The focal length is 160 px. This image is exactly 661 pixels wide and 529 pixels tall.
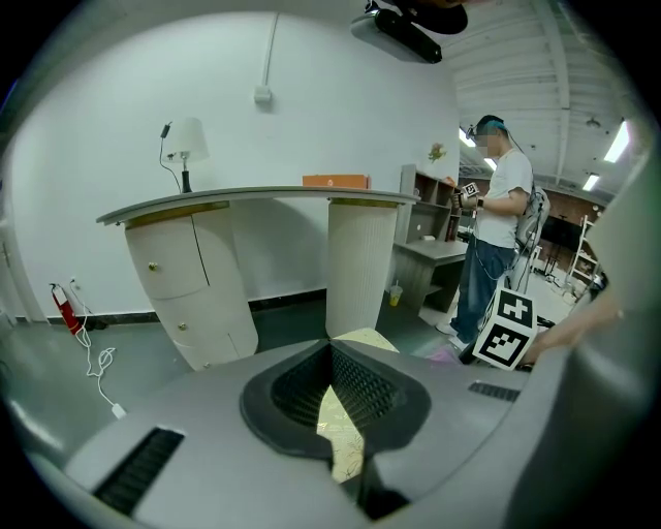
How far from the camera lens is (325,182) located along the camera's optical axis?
0.53m

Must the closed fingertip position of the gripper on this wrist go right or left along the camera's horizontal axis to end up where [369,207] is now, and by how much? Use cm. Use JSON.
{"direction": "right", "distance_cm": 12.7}

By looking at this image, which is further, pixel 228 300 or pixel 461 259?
pixel 461 259

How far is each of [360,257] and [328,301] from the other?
11.85 inches

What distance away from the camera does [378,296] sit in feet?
2.23

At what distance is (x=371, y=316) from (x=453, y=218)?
58.90 inches

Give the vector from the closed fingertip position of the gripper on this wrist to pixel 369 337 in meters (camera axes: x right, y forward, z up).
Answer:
(0.088, 0.231, -0.117)

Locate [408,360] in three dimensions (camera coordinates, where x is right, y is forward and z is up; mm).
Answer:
(45, 73, -53)

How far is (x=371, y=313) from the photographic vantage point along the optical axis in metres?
0.70

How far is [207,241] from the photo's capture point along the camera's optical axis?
1.316ft

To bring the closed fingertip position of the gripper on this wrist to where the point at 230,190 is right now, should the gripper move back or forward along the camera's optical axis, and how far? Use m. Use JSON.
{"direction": "forward", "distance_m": 0.196}

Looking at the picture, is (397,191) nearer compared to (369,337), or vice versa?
(369,337)

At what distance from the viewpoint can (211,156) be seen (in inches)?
23.81

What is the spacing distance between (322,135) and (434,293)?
176.2 cm

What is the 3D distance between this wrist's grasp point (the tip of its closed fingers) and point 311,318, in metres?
0.94

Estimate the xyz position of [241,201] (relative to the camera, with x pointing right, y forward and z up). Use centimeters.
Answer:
(-47.5, 75.4, 34.3)

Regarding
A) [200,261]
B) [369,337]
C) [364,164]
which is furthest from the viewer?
[364,164]

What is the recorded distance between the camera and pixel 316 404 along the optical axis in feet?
0.29

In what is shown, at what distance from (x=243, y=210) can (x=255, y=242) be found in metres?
0.20

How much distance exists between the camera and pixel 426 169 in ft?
3.51

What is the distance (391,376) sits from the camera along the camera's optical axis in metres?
0.06

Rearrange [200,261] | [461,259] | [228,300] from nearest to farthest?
[200,261] → [228,300] → [461,259]

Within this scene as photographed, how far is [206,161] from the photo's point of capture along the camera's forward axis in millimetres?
604

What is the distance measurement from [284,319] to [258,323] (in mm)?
169

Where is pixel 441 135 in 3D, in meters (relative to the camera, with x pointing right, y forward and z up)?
(1.074, 1.033, 1.228)

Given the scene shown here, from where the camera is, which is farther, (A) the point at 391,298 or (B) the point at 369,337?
(A) the point at 391,298

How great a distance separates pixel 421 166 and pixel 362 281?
116.0cm
